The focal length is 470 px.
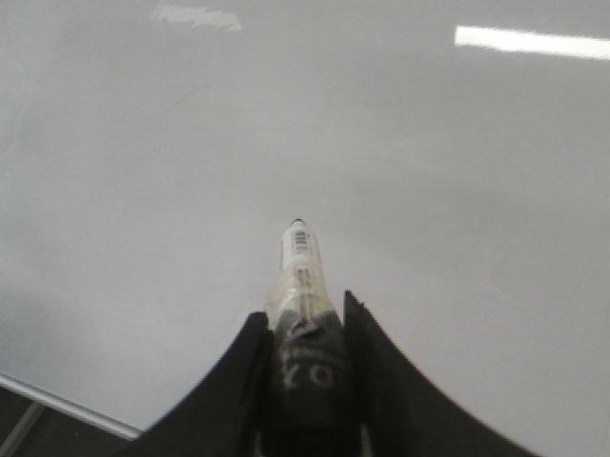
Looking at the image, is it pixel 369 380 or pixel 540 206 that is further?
pixel 540 206

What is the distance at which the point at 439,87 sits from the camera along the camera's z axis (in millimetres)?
281

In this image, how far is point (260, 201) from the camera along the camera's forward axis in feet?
1.14

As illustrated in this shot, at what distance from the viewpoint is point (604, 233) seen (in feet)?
0.88

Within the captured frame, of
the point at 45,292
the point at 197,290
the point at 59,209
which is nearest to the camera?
the point at 197,290

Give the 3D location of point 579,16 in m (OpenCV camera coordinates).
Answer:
(0.145, -0.105, 0.246)

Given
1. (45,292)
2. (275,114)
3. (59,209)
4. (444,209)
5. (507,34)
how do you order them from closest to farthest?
1. (507,34)
2. (444,209)
3. (275,114)
4. (59,209)
5. (45,292)

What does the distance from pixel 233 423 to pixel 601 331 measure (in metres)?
0.29

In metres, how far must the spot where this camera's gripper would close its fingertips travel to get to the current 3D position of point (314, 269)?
0.03

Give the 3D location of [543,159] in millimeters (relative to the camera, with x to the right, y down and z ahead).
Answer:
(138, -33, 270)

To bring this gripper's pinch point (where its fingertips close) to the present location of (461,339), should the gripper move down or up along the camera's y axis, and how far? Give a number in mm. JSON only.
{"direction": "down", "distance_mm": 50}

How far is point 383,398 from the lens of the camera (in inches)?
3.00

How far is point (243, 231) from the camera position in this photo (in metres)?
0.36

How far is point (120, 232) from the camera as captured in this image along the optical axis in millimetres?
402

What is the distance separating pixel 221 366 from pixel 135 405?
0.43 m

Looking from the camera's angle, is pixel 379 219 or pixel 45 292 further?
pixel 45 292

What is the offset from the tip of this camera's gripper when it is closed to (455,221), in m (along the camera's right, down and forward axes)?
(0.094, -0.030, 0.182)

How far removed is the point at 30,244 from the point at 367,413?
460mm

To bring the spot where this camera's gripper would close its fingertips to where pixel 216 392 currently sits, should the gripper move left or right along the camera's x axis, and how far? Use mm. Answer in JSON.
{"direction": "left", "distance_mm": 17}

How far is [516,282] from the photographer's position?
294 millimetres

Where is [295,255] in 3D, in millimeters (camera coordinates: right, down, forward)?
(-2, 13, 160)

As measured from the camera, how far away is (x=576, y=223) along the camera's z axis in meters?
0.27

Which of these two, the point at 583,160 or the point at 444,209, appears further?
the point at 444,209

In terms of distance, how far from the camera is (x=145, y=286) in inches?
16.14

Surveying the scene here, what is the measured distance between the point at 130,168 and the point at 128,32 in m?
0.10

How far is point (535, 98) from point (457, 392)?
0.20m

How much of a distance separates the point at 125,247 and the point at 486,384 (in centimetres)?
30.2
